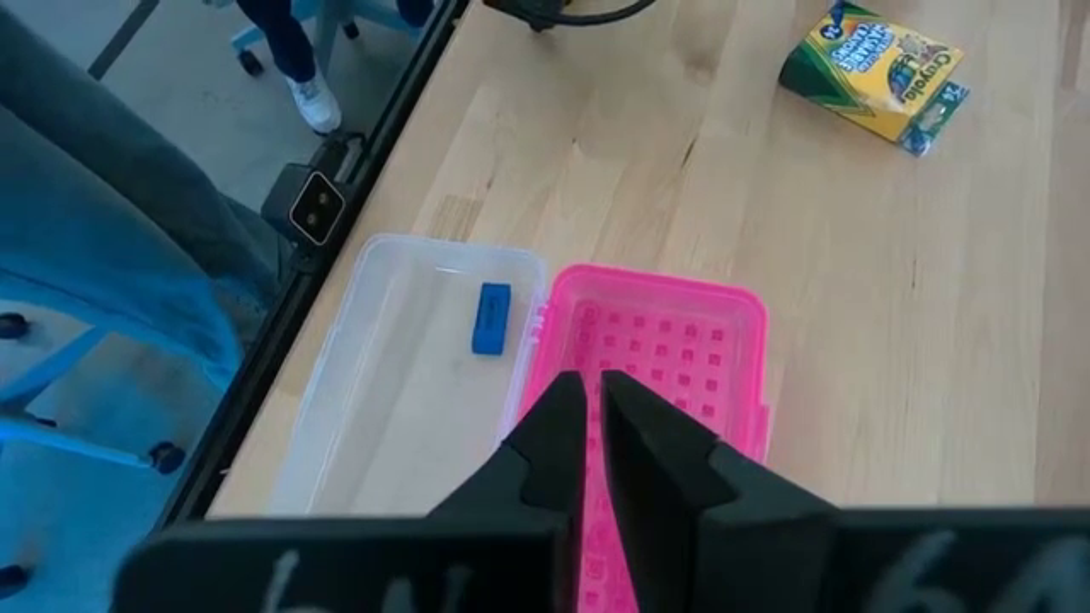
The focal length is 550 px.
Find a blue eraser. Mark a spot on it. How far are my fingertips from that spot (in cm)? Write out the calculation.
Where the fingertips would meet: pixel (594, 398), depth ~ 10.9 cm
Blue eraser: pixel (491, 319), depth ~ 37.6 cm
Forward = object depth - fingertip depth = 37.6 - 10.9 = 26.7 cm
Right of the fingertips ~ -4.5 cm
Down from the fingertips ~ -0.8 cm
Straight-line distance = sqrt(forward**2 + right**2 + down**2) = sqrt(26.7**2 + (-4.5)**2 + (-0.8)**2) = 27.1 cm
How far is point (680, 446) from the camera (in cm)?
7.3
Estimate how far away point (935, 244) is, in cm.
36.6
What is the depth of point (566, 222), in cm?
40.7
